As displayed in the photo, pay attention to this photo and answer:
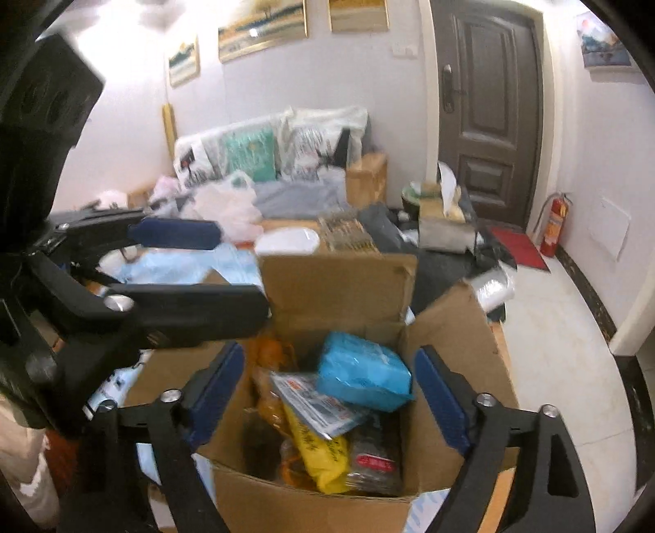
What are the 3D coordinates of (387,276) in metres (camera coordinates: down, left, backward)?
(-0.002, -0.050, -0.200)

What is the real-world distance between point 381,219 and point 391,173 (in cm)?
139.6

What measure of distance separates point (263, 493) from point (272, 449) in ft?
0.40

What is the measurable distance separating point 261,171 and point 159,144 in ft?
4.27

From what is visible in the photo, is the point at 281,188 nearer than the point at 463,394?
No

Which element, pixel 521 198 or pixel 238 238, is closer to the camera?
pixel 238 238

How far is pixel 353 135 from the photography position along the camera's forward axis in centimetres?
141.0

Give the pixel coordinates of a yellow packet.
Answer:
(321, 459)

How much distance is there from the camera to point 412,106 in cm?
131.0

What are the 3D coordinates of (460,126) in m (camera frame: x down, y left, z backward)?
(-1.144, -1.008, -1.433)

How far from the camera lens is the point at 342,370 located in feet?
0.57

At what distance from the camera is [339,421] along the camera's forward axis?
15.9 cm

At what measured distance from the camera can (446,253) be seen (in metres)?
0.37

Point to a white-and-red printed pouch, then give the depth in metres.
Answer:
[323, 406], 0.170 metres

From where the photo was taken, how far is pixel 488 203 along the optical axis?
1.69 meters

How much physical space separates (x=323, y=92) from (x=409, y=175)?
85.2 centimetres

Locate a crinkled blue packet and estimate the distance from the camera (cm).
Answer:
[362,375], 17.5 cm

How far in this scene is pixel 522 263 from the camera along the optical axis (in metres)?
1.33

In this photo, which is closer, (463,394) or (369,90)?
(463,394)

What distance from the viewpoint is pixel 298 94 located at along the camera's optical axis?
1452 millimetres
